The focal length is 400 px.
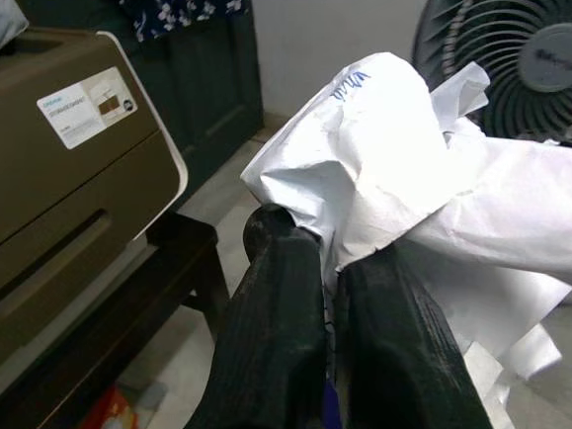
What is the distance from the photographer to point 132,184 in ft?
1.421

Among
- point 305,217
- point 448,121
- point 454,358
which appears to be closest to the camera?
point 454,358

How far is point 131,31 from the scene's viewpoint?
3.089 ft

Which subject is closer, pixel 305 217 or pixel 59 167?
pixel 305 217

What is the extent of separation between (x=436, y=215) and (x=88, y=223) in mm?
387

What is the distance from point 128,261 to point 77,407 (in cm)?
17.0

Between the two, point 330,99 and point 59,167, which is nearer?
point 330,99

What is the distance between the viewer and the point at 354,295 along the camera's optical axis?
66mm

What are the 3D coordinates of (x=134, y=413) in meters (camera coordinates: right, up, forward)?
(-0.294, -0.387, 0.793)

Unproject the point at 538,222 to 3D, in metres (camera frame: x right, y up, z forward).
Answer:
(0.046, -0.002, 0.073)

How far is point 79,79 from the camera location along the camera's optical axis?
0.380 m

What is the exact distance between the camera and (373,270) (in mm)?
67

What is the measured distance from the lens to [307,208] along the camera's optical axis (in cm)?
8.3

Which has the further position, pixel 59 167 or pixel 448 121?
pixel 59 167

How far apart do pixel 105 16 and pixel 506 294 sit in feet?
3.303

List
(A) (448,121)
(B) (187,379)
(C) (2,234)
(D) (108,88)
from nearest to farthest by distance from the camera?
(A) (448,121) < (C) (2,234) < (D) (108,88) < (B) (187,379)

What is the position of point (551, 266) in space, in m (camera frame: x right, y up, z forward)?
(0.047, -0.009, 0.071)

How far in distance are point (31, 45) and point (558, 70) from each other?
532 mm

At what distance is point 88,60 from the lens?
389 mm

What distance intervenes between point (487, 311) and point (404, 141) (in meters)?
0.052

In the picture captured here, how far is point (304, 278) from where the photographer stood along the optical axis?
0.064 metres

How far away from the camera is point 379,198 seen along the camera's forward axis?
0.241ft
